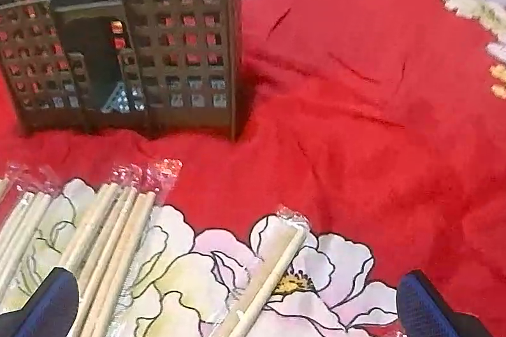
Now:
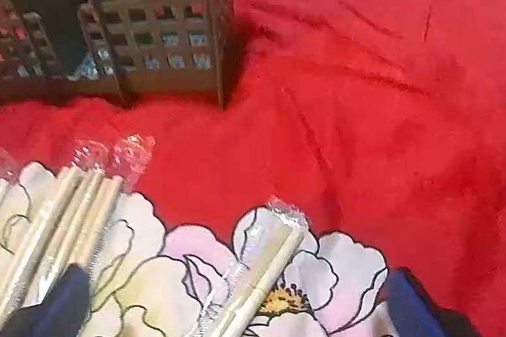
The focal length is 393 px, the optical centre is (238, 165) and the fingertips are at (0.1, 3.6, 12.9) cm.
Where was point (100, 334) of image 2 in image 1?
[142, 315]
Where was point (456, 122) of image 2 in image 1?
[426, 149]
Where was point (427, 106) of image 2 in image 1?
[401, 137]
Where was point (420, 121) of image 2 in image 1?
[396, 148]
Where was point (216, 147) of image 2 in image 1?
[232, 170]
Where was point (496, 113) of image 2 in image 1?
[459, 141]
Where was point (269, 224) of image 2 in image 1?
[279, 227]
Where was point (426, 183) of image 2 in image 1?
[401, 196]
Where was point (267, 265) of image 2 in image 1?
[279, 257]
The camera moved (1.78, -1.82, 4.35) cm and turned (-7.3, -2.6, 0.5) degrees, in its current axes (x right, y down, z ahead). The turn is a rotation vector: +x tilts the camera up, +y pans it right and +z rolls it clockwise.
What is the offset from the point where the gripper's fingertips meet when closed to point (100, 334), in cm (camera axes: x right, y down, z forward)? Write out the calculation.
In image 1: (142, 315)
Lens distortion: too large to triangulate
Depth ≈ 13.8 cm
Right of the camera ≈ -5.5 cm
Down from the camera ≈ 6.7 cm
Offset = (right, down, depth) - fingertips = (-5.5, 6.7, 13.8) - (0.1, 3.6, 12.9) = (-5.6, 3.1, 0.9) cm
Between the fingers? no
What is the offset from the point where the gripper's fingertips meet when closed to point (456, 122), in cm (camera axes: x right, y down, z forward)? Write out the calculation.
In image 1: (426, 149)
Lens distortion: too large to triangulate
Depth ≈ 17.6 cm
Right of the camera ≈ 11.1 cm
Down from the camera ≈ -2.2 cm
Offset = (right, down, depth) - fingertips = (11.1, -2.2, 17.6) - (0.1, 3.6, 12.9) = (11.0, -5.8, 4.7) cm
Between the fingers? no
